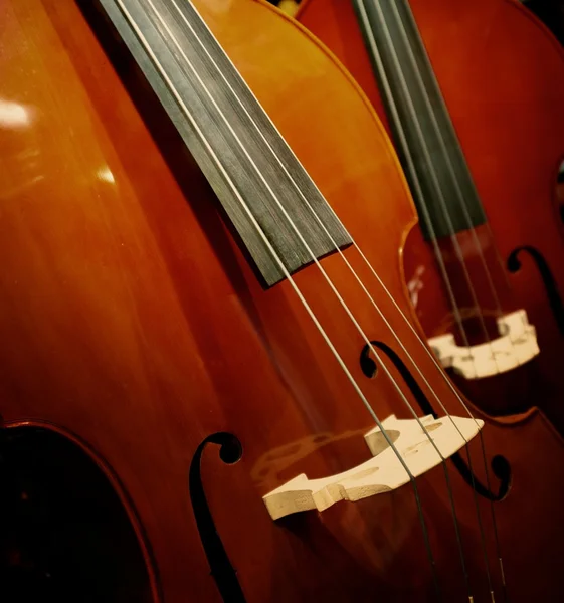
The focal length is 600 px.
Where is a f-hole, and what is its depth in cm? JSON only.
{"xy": [428, 409], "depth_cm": 31.0}
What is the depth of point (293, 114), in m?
0.340
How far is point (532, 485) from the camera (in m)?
0.311
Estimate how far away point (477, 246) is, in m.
0.377
